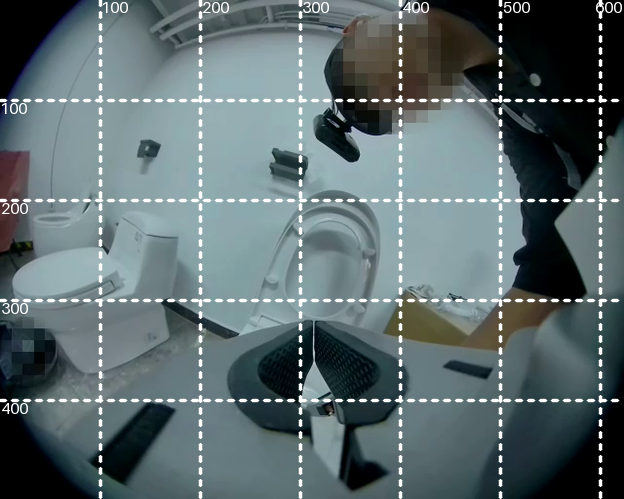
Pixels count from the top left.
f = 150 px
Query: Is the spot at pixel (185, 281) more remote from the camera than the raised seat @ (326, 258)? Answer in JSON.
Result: {"answer": true}
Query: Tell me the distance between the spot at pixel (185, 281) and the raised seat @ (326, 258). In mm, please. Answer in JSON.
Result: {"answer_mm": 922}
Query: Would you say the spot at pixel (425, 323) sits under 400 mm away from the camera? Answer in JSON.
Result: {"answer": false}
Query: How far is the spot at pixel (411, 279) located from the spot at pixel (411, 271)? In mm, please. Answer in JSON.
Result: {"answer_mm": 49}
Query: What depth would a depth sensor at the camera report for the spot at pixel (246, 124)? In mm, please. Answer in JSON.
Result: {"answer_mm": 653}
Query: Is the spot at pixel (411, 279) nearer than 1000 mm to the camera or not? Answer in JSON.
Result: {"answer": true}
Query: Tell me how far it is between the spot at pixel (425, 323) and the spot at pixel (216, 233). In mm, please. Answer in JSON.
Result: {"answer_mm": 1192}
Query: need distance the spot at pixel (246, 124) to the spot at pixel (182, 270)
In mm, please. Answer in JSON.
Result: {"answer_mm": 977}
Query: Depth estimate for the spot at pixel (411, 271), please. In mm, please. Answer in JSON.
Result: {"answer_mm": 757}
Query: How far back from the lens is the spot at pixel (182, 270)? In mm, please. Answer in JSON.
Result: {"answer_mm": 761}
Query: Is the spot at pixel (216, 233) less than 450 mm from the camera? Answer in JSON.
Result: {"answer": false}
